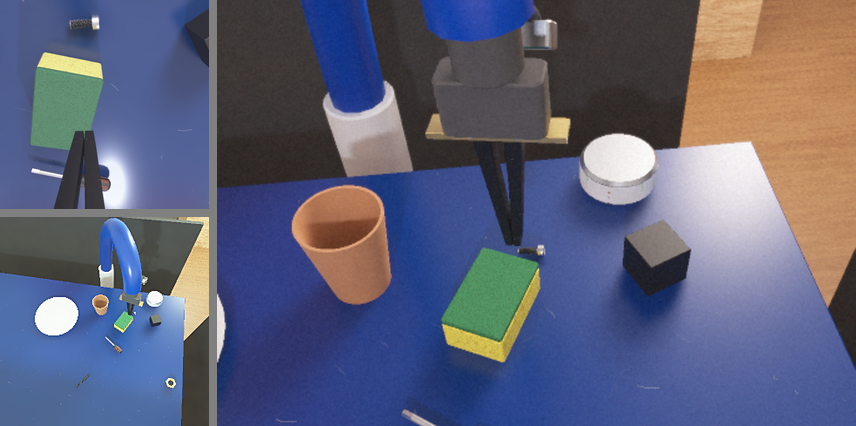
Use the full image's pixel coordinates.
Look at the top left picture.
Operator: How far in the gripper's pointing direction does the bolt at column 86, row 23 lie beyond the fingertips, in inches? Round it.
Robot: Looks like 3 inches.
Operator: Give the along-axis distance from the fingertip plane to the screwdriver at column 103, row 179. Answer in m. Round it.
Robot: Roughly 0.08 metres ahead of the tips.
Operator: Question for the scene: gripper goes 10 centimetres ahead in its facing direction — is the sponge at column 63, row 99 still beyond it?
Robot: no
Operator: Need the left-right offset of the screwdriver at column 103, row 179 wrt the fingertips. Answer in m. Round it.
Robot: Around 0.02 metres right.
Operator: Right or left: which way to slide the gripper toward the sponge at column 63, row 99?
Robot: Confirmed: left.
